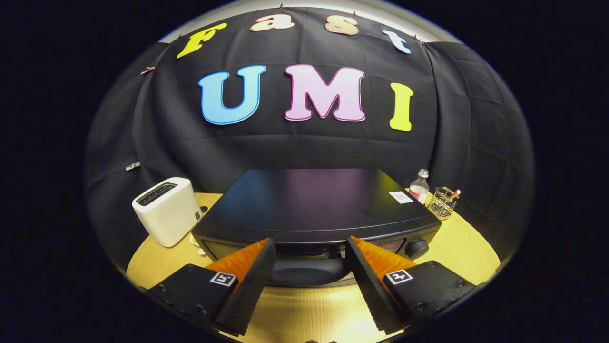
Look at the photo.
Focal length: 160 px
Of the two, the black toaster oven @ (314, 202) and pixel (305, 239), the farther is the black toaster oven @ (314, 202).
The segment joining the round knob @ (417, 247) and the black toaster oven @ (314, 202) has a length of 17.0 cm.
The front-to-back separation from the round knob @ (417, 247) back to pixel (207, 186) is 50.7 cm.
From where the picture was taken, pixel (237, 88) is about 52.1 cm away.
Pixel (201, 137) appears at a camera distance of 57.1 cm.
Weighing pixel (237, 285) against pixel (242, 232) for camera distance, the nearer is pixel (237, 285).
